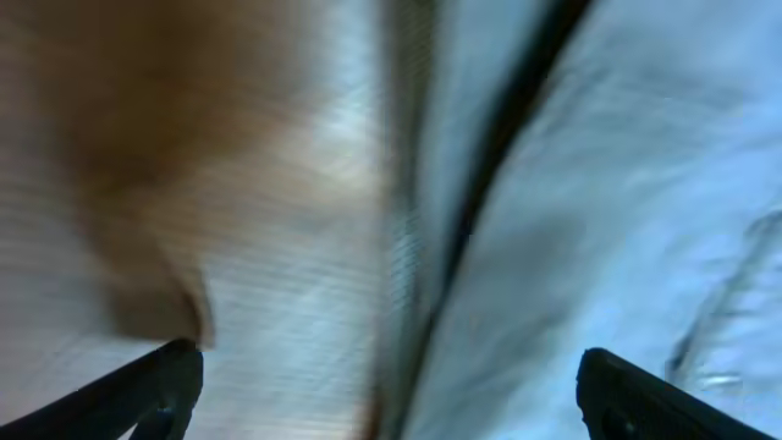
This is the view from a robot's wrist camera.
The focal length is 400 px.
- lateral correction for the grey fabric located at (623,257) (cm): 7.8 right
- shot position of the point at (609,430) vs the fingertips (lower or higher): lower
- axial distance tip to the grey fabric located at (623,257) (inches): 1.6
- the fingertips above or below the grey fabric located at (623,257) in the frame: below
